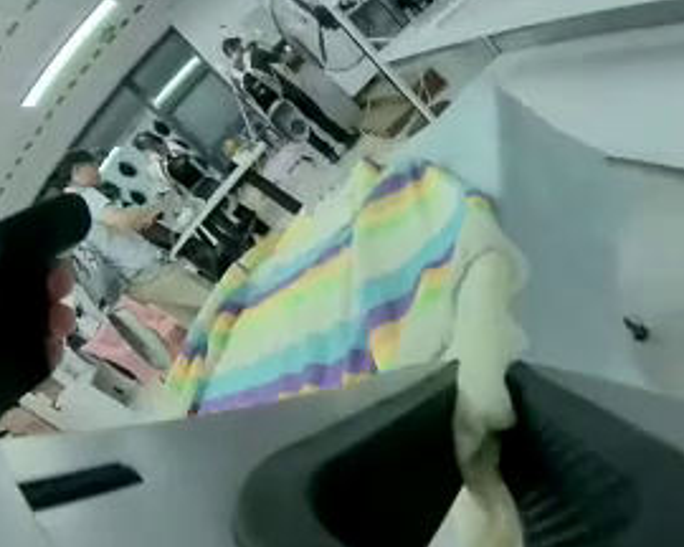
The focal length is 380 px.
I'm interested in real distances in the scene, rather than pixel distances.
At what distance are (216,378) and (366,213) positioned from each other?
33.1 centimetres

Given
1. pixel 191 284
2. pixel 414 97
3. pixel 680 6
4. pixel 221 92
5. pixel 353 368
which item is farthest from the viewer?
pixel 221 92

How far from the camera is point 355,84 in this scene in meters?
4.464

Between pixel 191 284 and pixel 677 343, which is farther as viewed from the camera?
pixel 191 284

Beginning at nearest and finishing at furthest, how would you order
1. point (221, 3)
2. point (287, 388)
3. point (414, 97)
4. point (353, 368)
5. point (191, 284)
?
point (353, 368) → point (287, 388) → point (414, 97) → point (191, 284) → point (221, 3)

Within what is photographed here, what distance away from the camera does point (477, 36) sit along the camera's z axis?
867 millimetres

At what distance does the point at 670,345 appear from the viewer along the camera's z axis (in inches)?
24.45

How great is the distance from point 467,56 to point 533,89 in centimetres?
113.9

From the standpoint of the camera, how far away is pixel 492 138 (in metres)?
0.328

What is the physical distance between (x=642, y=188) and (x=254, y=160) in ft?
5.621

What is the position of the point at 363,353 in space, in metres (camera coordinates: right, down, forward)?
(0.014, 0.058, 0.292)

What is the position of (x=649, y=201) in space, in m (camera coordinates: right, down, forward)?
(0.796, -0.158, 0.777)

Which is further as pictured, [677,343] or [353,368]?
[677,343]

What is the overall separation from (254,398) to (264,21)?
15.879 feet

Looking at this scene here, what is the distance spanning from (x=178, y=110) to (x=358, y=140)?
2539 mm

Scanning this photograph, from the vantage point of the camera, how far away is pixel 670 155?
62.0 centimetres

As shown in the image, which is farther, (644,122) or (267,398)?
(644,122)

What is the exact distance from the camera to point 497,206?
0.874 feet

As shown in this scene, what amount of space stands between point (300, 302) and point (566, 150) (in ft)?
1.206

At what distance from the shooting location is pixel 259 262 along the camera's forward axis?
0.698 metres

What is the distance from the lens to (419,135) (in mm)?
491

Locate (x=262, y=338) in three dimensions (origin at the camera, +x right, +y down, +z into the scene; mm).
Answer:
(-98, 79, 501)

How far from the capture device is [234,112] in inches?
190.29
